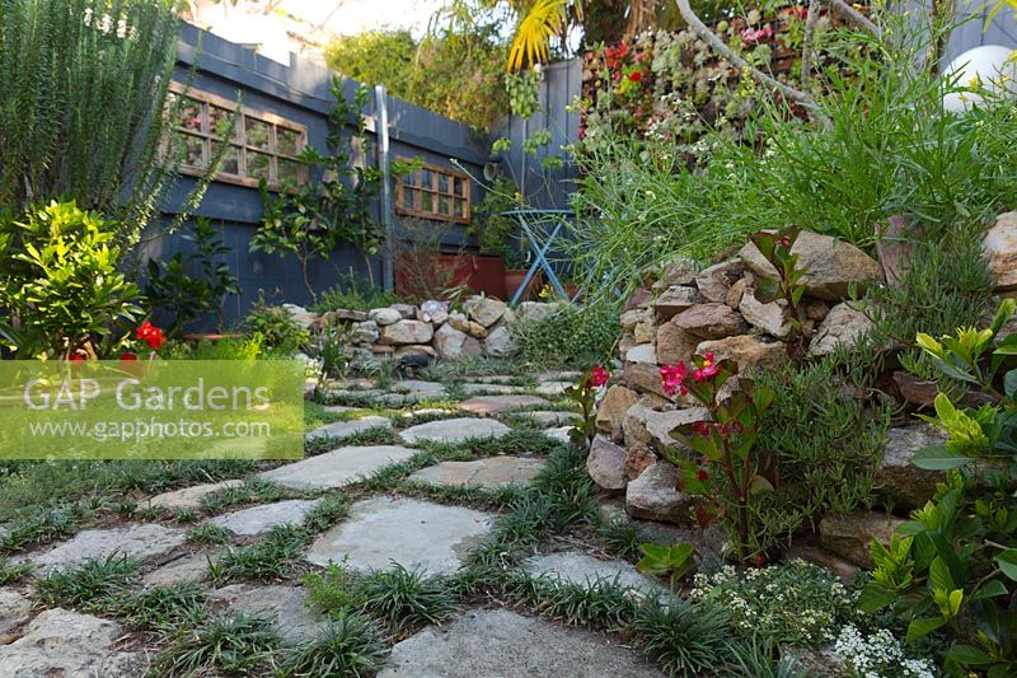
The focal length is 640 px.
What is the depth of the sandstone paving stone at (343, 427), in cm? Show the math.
Opposite edges: (305, 437), (389, 420)
Real size ≈ 40.6 cm
Size in pixels = sqrt((389 - 305)^2 + (437 - 420)^2) = 86 px
Depth = focal length * real size / size in pixels = 640 * 40.6 / 86 = 302.1 cm
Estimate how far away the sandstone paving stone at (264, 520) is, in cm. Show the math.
Opposite edges: (217, 527), (318, 501)
Real size ≈ 30.6 cm
Size in pixels = sqrt((318 - 217)^2 + (527 - 501)^2) = 104 px
Depth = focal length * real size / size in pixels = 640 * 30.6 / 104 = 188.3 cm
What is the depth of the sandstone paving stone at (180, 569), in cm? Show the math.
Opposite edges: (144, 576), (208, 570)
Real size ≈ 15.6 cm
Size in pixels = sqrt((208 - 144)^2 + (576 - 570)^2) = 64 px
Depth = focal length * real size / size in pixels = 640 * 15.6 / 64 = 156.0 cm
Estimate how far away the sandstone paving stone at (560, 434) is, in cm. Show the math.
Opposite edges: (543, 431), (570, 438)
Real size ≈ 12.1 cm
Size in pixels = sqrt((570 - 543)^2 + (438 - 431)^2) = 28 px
Depth = focal length * real size / size in pixels = 640 * 12.1 / 28 = 276.6 cm
